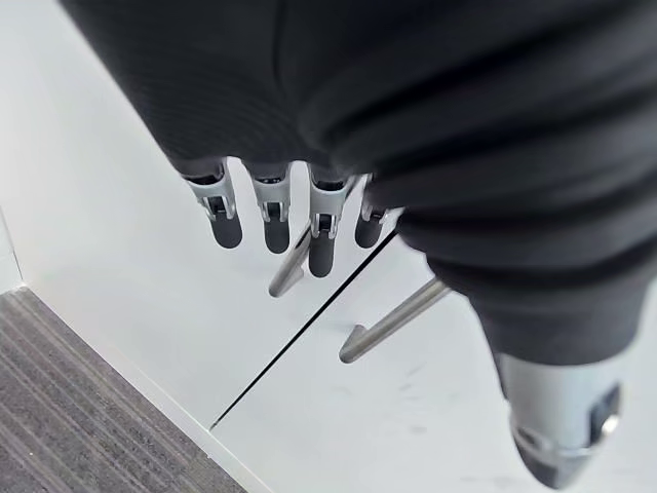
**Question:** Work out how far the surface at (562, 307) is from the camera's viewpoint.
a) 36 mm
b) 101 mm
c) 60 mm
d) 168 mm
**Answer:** c)

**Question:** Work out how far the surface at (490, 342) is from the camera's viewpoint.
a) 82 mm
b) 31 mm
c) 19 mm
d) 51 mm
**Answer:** a)

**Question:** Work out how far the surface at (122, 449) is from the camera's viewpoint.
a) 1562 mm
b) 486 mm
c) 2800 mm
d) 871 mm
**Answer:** b)

